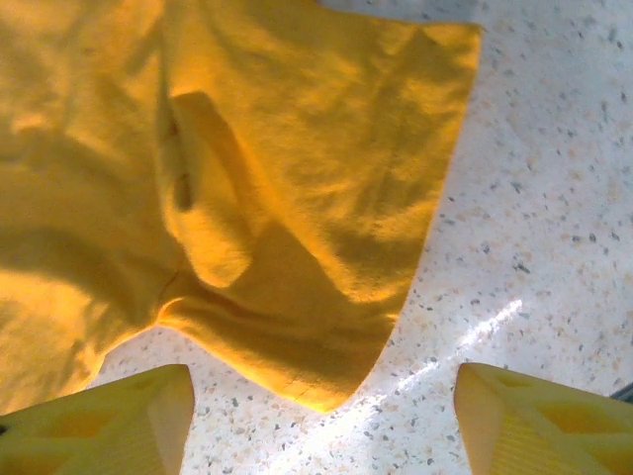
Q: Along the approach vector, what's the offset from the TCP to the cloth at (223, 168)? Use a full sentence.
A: Moving straight along its axis, the tool tip reaches the level of the cloth at (223, 168) after 8.0cm.
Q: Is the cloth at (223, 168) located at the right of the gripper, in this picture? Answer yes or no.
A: no
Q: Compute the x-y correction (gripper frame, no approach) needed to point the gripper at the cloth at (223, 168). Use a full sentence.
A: In the end effector's frame, pointing the fingers straight at the cloth at (223, 168) calls for a shift of 3.9cm to the left and 3.1cm up.
